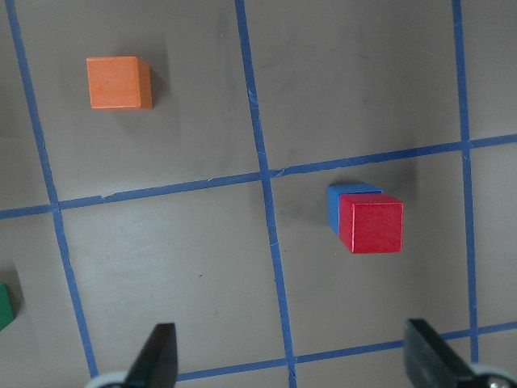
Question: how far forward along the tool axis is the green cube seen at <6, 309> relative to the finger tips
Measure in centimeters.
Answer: 26.9 centimeters

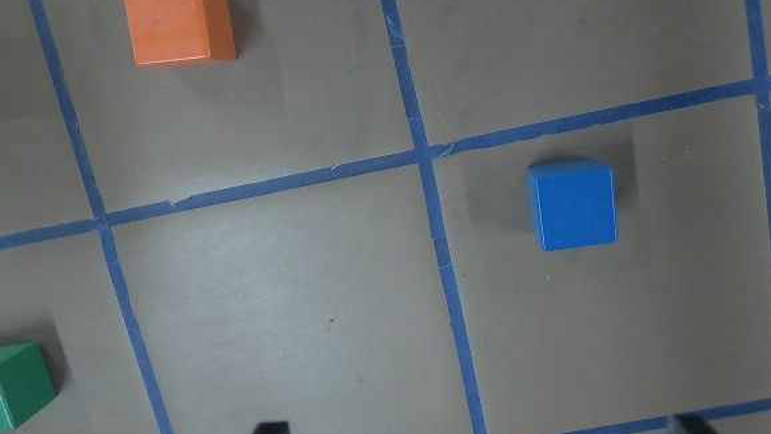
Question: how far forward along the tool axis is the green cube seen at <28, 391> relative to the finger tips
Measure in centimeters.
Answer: 29.2 centimeters

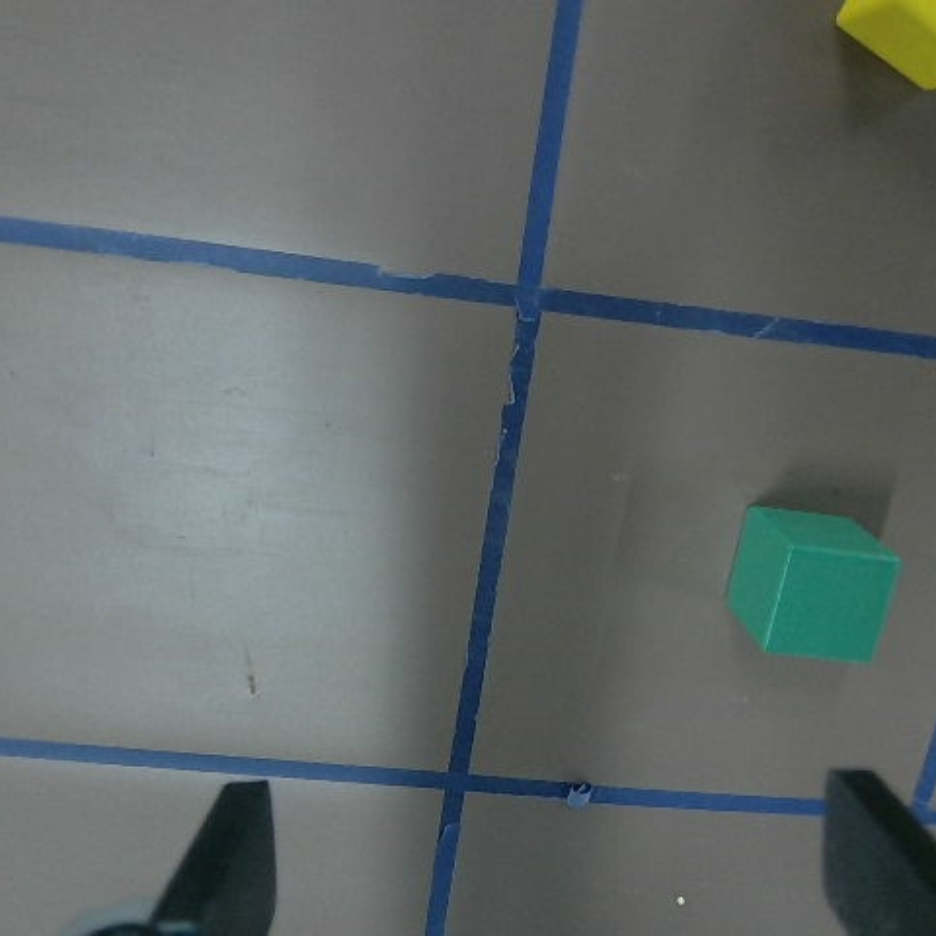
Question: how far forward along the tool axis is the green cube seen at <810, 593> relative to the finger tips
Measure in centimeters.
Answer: 21.2 centimeters

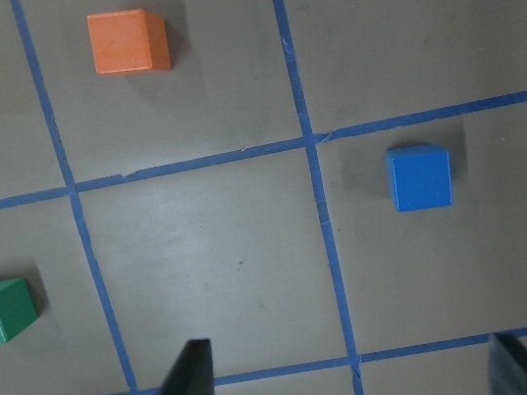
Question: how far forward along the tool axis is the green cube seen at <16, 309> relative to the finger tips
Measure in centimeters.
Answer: 29.0 centimeters

